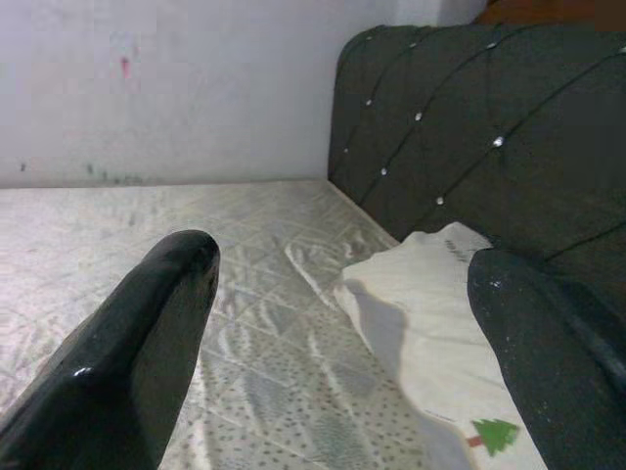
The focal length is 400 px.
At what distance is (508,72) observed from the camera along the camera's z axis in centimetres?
76.4

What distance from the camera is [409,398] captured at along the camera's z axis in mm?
553

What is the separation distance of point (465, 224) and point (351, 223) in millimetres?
405

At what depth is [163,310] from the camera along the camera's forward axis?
70 mm

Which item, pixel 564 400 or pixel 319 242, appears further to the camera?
pixel 319 242

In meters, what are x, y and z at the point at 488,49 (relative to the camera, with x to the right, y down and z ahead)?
(0.352, -0.379, 0.816)

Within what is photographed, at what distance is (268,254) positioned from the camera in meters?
1.008

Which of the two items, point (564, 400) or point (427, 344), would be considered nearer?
point (564, 400)

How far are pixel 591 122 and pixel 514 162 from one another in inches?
5.86

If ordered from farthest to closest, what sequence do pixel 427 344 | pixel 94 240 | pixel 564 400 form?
pixel 94 240 → pixel 427 344 → pixel 564 400

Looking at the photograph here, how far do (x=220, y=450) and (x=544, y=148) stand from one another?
702 millimetres

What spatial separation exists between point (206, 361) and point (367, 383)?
0.269 meters

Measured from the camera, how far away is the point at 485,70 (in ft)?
2.665

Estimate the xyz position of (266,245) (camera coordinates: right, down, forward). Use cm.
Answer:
(-13.4, 2.9, 105.0)

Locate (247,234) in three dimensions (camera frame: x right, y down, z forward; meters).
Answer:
(-0.190, 0.001, 1.092)

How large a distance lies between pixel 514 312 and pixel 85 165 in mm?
1461

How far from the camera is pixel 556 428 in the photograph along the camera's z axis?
7.4 cm

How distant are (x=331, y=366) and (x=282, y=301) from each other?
200mm

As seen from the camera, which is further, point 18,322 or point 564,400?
point 18,322

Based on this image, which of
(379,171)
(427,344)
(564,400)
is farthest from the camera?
(379,171)

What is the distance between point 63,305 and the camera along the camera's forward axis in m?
0.756

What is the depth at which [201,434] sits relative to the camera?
1.775 ft

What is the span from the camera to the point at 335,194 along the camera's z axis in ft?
4.645
